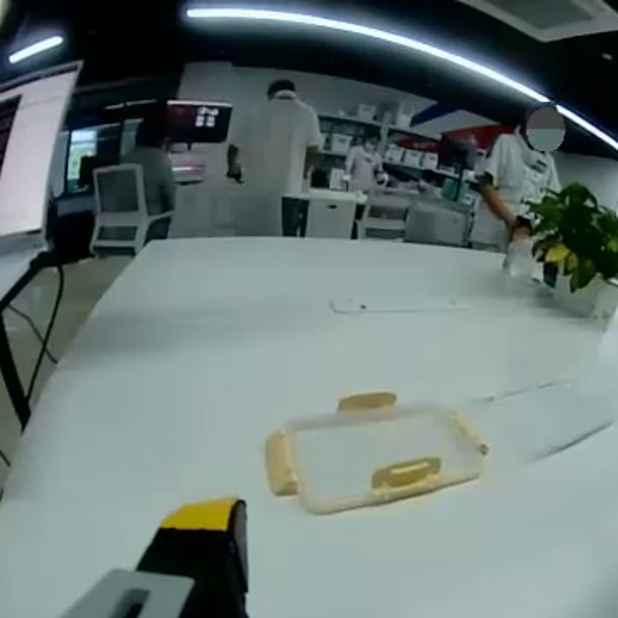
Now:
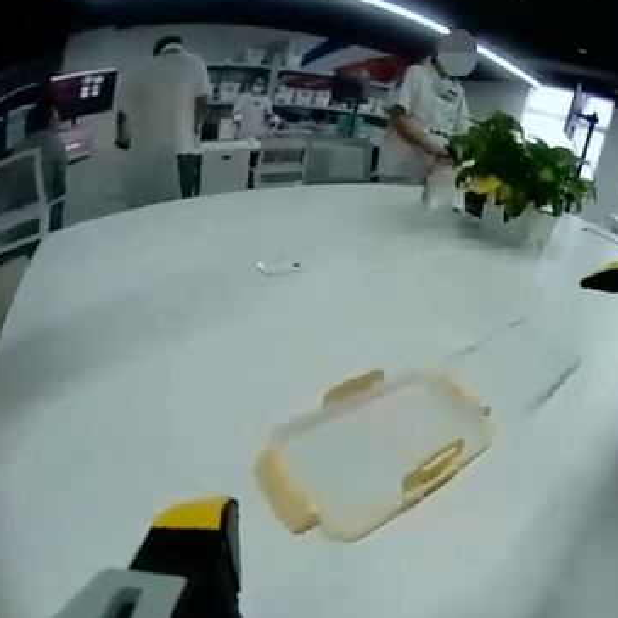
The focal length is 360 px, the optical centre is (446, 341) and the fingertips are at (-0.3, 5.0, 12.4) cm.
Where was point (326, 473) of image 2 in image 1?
[320, 462]
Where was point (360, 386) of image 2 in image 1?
[372, 404]
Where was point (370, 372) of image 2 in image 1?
[382, 393]
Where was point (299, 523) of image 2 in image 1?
[280, 487]
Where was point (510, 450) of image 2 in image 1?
[494, 485]
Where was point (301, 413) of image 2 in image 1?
[316, 414]
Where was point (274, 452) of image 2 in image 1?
[283, 437]
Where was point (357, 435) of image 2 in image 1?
[358, 441]
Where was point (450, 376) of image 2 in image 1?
[458, 415]
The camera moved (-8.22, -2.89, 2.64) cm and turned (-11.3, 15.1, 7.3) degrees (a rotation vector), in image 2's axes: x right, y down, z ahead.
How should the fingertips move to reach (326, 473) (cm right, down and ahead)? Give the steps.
Same point in image 1: (320, 462)
Lens distortion: noticeable, but triangulation still works here
Corrected for the turn = (320, 462) rotated by (11.3, -15.1, -7.3) degrees = (225, 420)
Disparity in x = 225 - 326 = -101 px
Pixels from centre = 225 - 446 = -221 px
Depth = (focal length * move right - pixels from centre * move ahead) / disparity = (360 * (-8.22) - (-221) * 2.64) / (-101) = (-2959.2 - (-583.44)) / (-101) = -2375.76 / (-101) = 23.5 cm
Right of the camera ~ -8.6 cm
Down from the camera ~ 9.4 cm
From the fingertips = (right, down, depth) - fingertips = (-8.6, 9.4, 23.5) - (-0.3, 5.0, 12.4) = (-8.3, 4.4, 11.1) cm
Between the fingers? no
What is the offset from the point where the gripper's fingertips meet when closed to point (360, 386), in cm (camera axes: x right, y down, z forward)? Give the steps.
Same point in image 1: (372, 404)
Lens distortion: small
Corrected for the turn = (372, 404) rotated by (11.3, -15.1, -7.3) degrees = (272, 351)
Disparity in x = 272 - 360 = -88 px
Pixels from centre = 272 - 446 = -174 px
Depth = (focal length * move right - pixels from centre * move ahead) / disparity = (360 * (-8.22) - (-174) * 2.64) / (-88) = (-2959.2 - (-459.36)) / (-88) = -2499.84 / (-88) = 28.4 cm
Right of the camera = (x - centre x) * depth / focal length = (360 - 446) * 28.4 / 360 = -6.8 cm
Down from the camera = (y - centre y) * depth / focal length = (386 - 341) * 28.4 / 360 = 3.5 cm
From the fingertips = (right, down, depth) - fingertips = (-6.8, 3.5, 28.4) - (-0.3, 5.0, 12.4) = (-6.5, -1.5, 16.0) cm
Between the fingers? no
